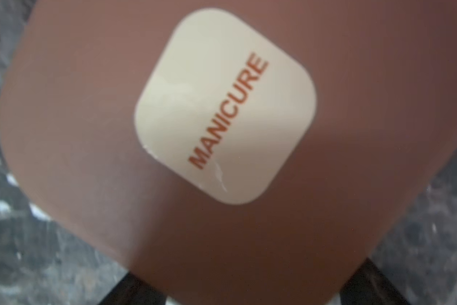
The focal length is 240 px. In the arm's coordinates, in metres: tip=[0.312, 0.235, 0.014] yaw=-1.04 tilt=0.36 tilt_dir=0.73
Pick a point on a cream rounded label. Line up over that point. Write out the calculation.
Cream rounded label: pixel (225, 109)
Going straight down, the gripper lands at: (254, 253)
Offset right in the image ≈ -0.006 m
Offset up in the image ≈ 0.057 m
Image right, in the arm's axes = (cos(yaw), sin(yaw)) = (cos(-1.04), sin(-1.04)) = (0.506, -0.862)
Image up, in the arm's axes = (-sin(yaw), cos(yaw)) = (0.862, 0.506)
Move = offset right × image right + offset up × image up = -0.006 × (0.506, -0.862) + 0.057 × (0.862, 0.506) = (0.046, 0.034) m
New position = tip + move = (0.312, 0.235) + (0.046, 0.034) = (0.358, 0.269) m
Distance to move = √(0.046² + 0.034²) = 0.057 m
Lined up already (within 0.02 m)? 0.057 ≥ 0.02, so no
